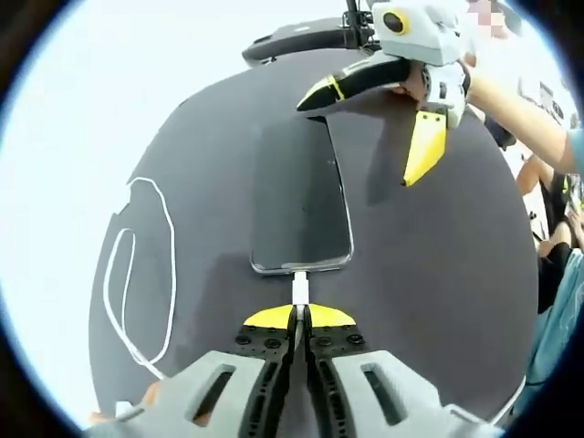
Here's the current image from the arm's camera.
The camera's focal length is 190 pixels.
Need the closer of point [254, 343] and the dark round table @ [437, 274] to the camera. Point [254, 343]
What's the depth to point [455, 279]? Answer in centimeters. 9.8 centimeters
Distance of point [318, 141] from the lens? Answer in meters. 0.191 meters
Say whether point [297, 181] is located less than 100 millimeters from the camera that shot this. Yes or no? No
